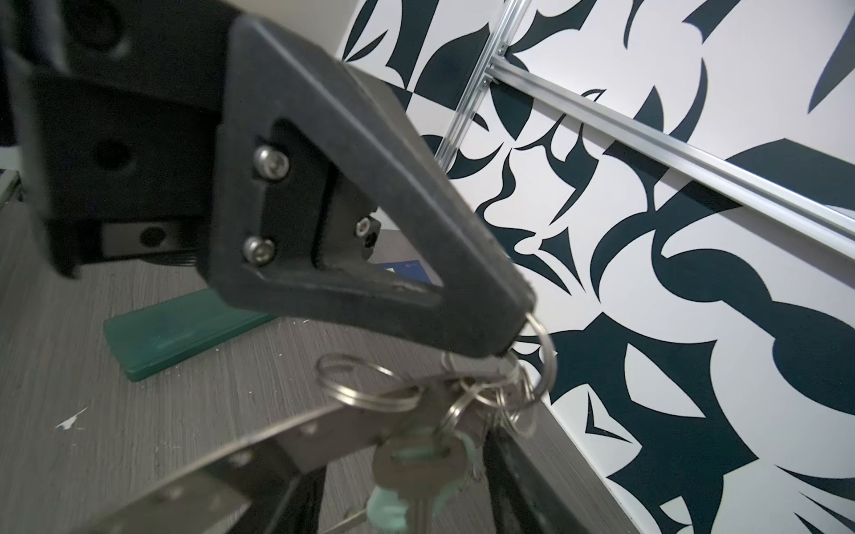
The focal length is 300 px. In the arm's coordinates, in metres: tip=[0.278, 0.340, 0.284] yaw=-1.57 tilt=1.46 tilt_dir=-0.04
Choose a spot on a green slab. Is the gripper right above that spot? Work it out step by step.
Green slab: pixel (156, 336)
Spot straight below the gripper: below the picture
Gap right in the picture ≈ -0.197 m
Gap up in the picture ≈ 0.190 m
Picture right, in the arm's axes = (cos(yaw), sin(yaw)) = (cos(-1.57), sin(-1.57)) = (0.001, -1.000)
Picture up, in the arm's axes = (-sin(yaw), cos(yaw)) = (1.000, 0.001)
Move = gap right × picture right + gap up × picture up = -0.197 × (0.001, -1.000) + 0.190 × (1.000, 0.001) = (0.190, 0.197) m
Target = tip + move = (0.278, 0.340) + (0.190, 0.197) = (0.468, 0.537) m
Distance to move = √(0.190² + 0.197²) = 0.274 m
Lined up (within 0.02 m)? 0.274 ≥ 0.02, so no
